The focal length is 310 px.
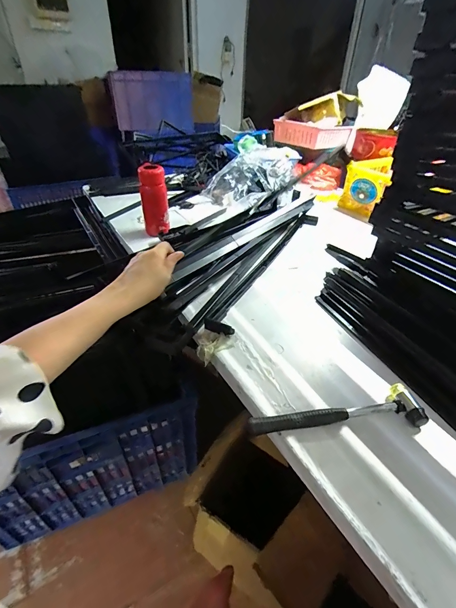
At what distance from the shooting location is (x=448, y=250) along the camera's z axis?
605mm

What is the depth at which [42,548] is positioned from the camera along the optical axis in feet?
2.82

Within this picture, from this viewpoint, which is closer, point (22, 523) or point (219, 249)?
point (219, 249)

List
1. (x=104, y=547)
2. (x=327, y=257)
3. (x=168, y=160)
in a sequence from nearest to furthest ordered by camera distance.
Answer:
1. (x=327, y=257)
2. (x=104, y=547)
3. (x=168, y=160)

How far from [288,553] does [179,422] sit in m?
0.40

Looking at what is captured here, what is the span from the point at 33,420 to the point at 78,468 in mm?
523

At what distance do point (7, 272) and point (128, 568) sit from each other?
2.993 ft

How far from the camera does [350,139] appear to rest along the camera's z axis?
4.288 feet

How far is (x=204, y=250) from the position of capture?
0.72 metres

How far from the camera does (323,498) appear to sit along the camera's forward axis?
35.4cm

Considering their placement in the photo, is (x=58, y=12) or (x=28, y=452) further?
(x=58, y=12)

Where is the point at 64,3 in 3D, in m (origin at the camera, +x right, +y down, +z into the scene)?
(-0.865, -1.590, 1.635)

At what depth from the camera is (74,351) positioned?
1.375 ft

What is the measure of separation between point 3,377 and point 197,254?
1.477 feet

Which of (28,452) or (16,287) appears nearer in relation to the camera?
(28,452)

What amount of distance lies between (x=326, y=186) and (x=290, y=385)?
3.240 ft

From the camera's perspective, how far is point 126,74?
79.54 inches

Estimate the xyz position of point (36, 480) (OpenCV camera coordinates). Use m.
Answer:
(-0.469, 0.432, 0.757)

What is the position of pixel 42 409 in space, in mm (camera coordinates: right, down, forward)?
(-239, 136, 399)

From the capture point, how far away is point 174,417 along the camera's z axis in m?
0.86

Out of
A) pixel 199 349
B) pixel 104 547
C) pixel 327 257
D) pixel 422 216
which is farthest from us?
pixel 104 547

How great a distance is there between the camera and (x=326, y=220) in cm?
101.4

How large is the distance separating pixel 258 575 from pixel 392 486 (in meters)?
0.42
